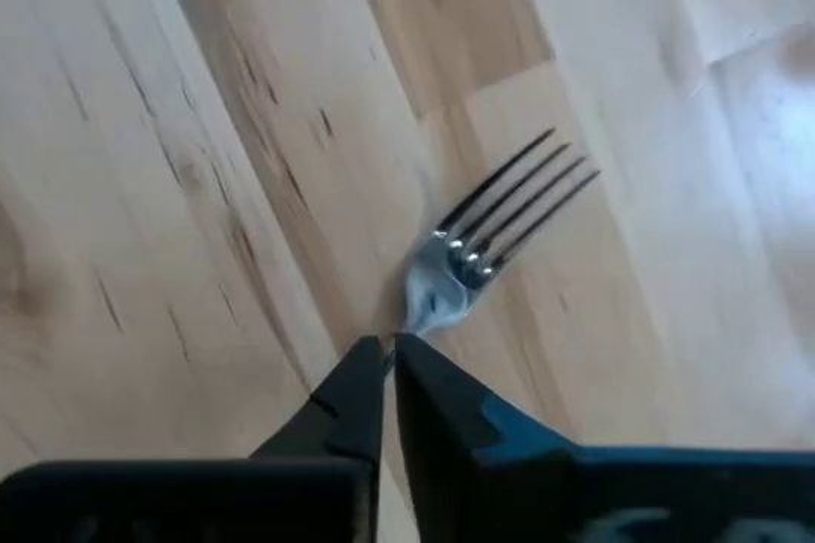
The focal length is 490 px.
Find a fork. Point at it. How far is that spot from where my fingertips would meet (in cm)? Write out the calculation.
Where the fingertips would meet: at (388, 355), depth ≈ 10.9 cm
Fork: at (477, 239), depth ≈ 13.5 cm
Forward = object depth − fingertip depth = 13.5 − 10.9 = 2.6 cm
Right of the fingertips ≈ 2.7 cm
Down from the fingertips ≈ -2.8 cm
Distance = √(forward² + right² + down²) = √(2.6² + 2.7² + (-2.8)²) = 4.7 cm
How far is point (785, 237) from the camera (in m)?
0.15
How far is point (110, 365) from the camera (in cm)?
12.3
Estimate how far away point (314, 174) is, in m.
0.13
